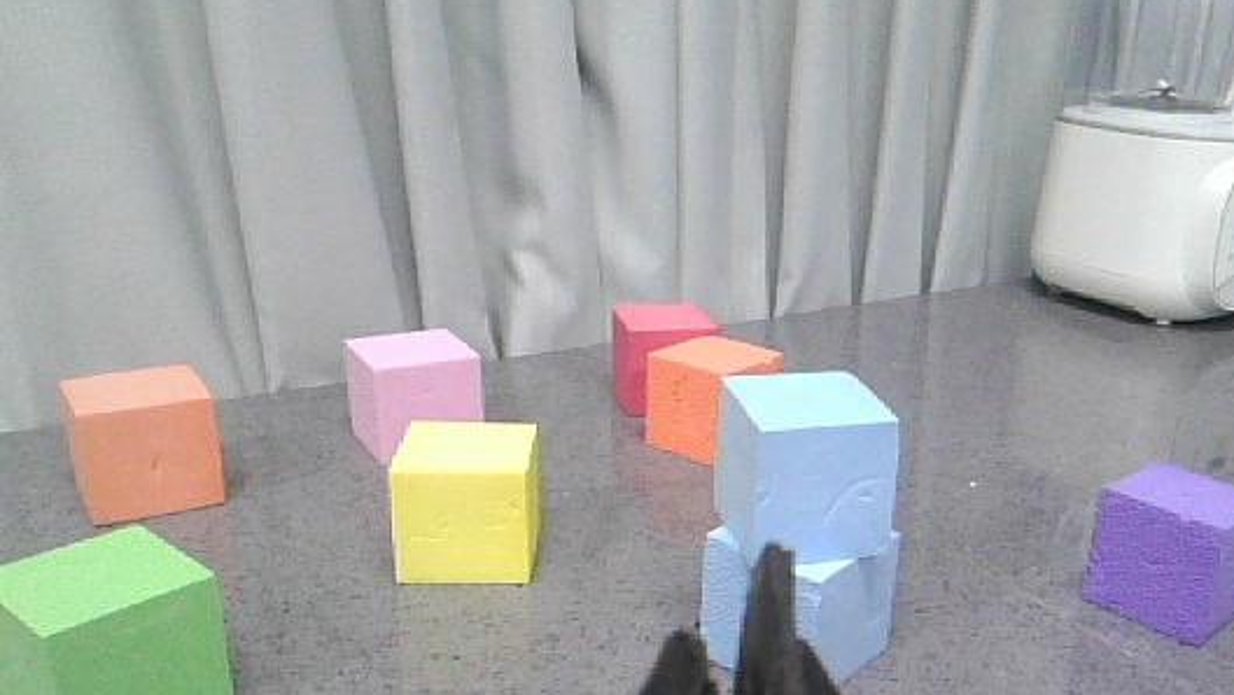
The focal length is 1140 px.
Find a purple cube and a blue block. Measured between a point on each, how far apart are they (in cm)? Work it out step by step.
Purple cube: at (1179, 535), depth ≈ 52.2 cm
Blue block: at (805, 462), depth ≈ 44.0 cm
Difference across the image ≈ 17.7 cm
Depth difference = 52.2 − 44.0 = 8.2 cm
Distance = √(difference across the image² + depth difference²) = √(17.7² + 8.2²) = 19.5 cm
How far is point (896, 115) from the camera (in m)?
0.998
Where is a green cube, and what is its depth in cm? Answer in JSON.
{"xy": [110, 616], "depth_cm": 39.5}
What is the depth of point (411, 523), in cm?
53.0
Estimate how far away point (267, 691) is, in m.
0.460
